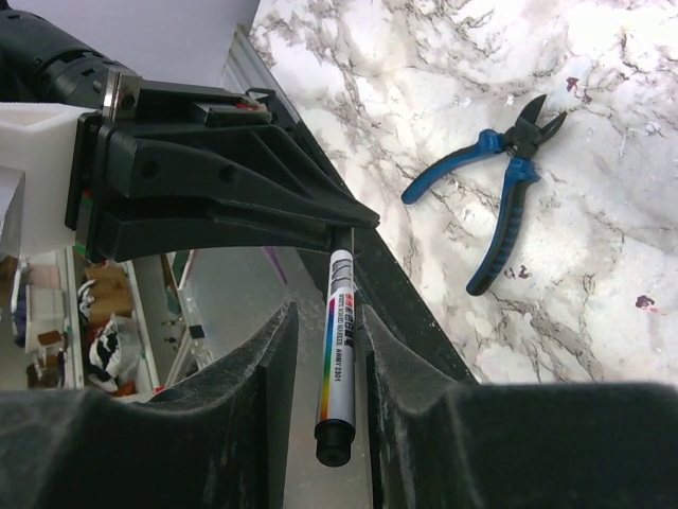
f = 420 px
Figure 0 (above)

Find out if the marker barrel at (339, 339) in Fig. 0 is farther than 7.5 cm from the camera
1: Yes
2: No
1: Yes
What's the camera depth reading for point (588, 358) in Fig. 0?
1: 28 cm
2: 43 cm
1: 28 cm
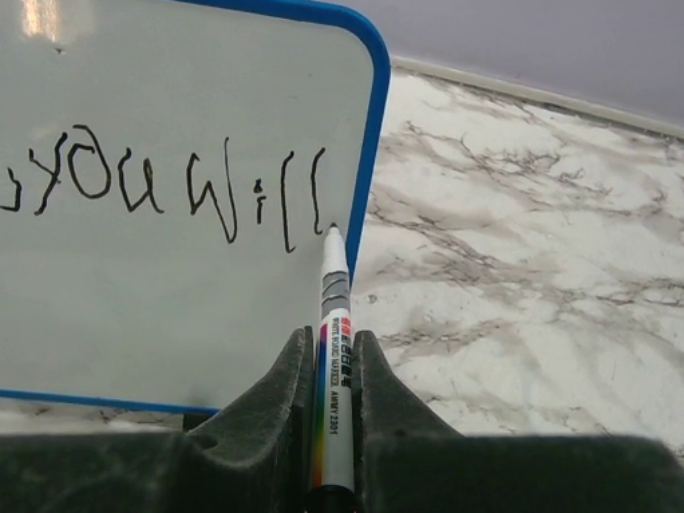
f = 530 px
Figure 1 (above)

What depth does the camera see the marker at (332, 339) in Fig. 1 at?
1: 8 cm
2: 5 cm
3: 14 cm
3: 14 cm
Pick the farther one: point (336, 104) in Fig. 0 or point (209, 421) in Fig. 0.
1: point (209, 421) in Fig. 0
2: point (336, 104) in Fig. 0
2: point (336, 104) in Fig. 0
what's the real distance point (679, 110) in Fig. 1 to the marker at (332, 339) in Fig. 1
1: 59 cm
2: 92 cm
1: 59 cm
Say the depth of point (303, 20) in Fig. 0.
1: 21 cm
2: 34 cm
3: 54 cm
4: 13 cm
3: 54 cm
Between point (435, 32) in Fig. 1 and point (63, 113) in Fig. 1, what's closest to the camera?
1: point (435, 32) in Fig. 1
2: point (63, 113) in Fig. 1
2: point (63, 113) in Fig. 1
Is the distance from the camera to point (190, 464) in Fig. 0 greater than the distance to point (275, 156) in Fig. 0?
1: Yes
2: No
2: No
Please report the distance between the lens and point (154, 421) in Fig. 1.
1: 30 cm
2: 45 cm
1: 30 cm
